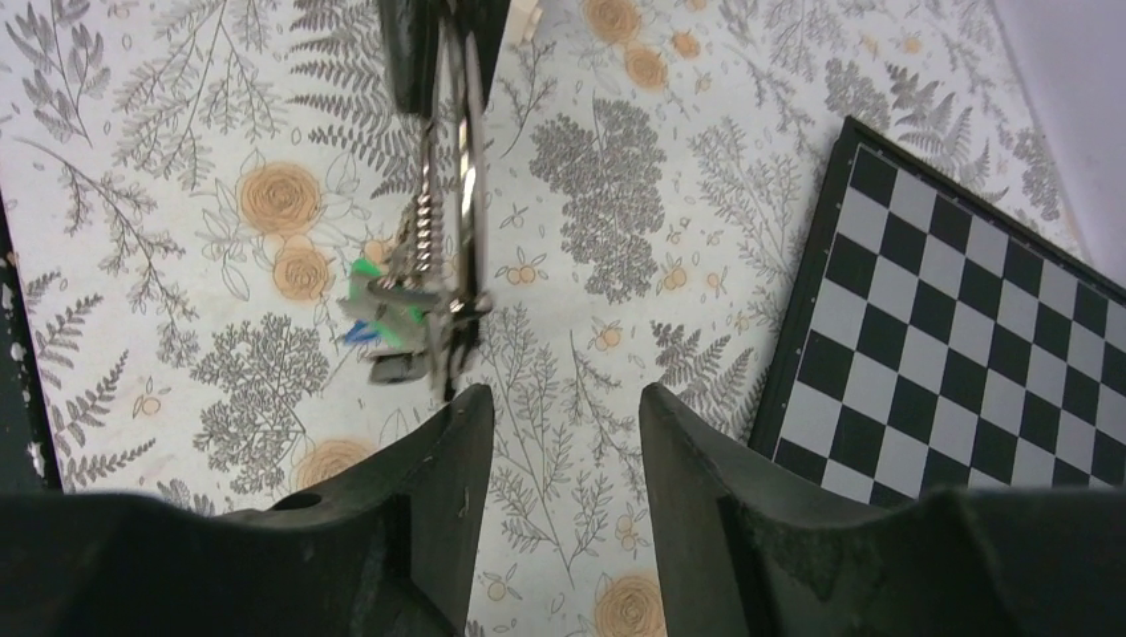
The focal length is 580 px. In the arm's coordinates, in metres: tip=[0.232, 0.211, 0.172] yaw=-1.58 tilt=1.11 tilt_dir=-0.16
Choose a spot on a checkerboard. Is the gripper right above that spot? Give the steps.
Checkerboard: pixel (948, 381)
Going straight down, the gripper lands at: (477, 422)
Gap right in the image ≈ 0.310 m
Gap up in the image ≈ 0.028 m
Image right, in the arm's axes = (cos(yaw), sin(yaw)) = (cos(-1.58), sin(-1.58)) = (-0.009, -1.000)
Image up, in the arm's axes = (-sin(yaw), cos(yaw)) = (1.000, -0.009)
Move = gap right × image right + gap up × image up = 0.310 × (-0.009, -1.000) + 0.028 × (1.000, -0.009) = (0.025, -0.310) m
Target = tip + move = (0.232, 0.211) + (0.025, -0.310) = (0.257, -0.099) m
Distance to move = √(0.025² + (-0.310)²) = 0.311 m
Lined up (within 0.02 m)? 0.311 ≥ 0.02, so no
